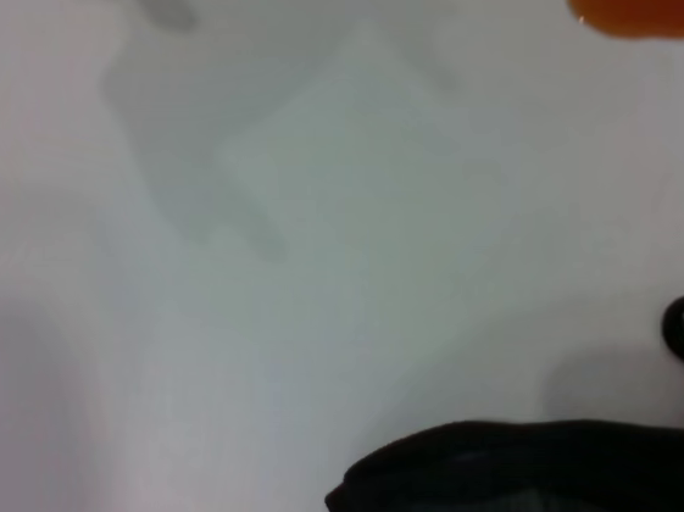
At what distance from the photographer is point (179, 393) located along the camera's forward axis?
0.218 m

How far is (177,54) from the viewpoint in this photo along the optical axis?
0.791ft

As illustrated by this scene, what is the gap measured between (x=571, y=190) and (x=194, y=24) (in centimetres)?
13.2

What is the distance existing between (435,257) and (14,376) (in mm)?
130

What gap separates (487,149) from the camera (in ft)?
0.764

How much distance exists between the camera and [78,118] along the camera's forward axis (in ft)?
0.782

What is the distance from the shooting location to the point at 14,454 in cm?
21.5

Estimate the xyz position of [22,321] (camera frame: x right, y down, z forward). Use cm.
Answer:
(-9.6, 2.0, 22.4)

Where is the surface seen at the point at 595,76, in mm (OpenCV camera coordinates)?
(81, -57, 237)

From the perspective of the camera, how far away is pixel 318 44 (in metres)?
0.242

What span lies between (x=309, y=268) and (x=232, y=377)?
40mm

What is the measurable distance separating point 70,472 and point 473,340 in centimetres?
12.3

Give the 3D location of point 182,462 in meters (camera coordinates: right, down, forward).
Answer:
(-0.046, 0.060, 0.213)

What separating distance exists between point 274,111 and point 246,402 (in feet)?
0.302

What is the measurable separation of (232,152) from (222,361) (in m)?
0.066

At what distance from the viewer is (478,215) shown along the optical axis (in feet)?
0.747

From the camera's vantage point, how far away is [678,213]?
0.225 meters

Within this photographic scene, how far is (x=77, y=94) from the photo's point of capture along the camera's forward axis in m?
0.240
